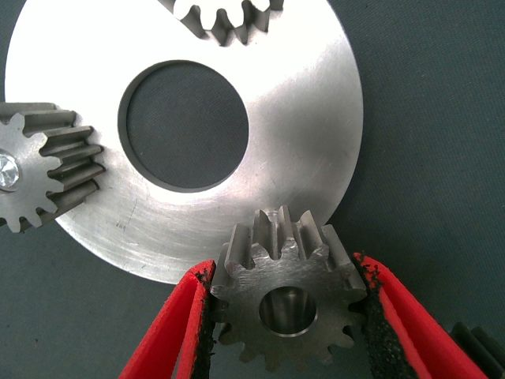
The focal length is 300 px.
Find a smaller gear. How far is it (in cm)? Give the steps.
Location: (288, 305)
Edge pixels: (217, 300), (359, 275)
Span in pixels = sqrt((359 - 217)^2 + (300 - 275)^2) = 144 px
True span: about 3.9 cm
Depth = focal length * true span / span in pixels = 300 * 3.9 / 144 = 8.1 cm
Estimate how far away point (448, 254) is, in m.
0.139
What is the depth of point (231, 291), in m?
0.078
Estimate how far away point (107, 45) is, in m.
0.107
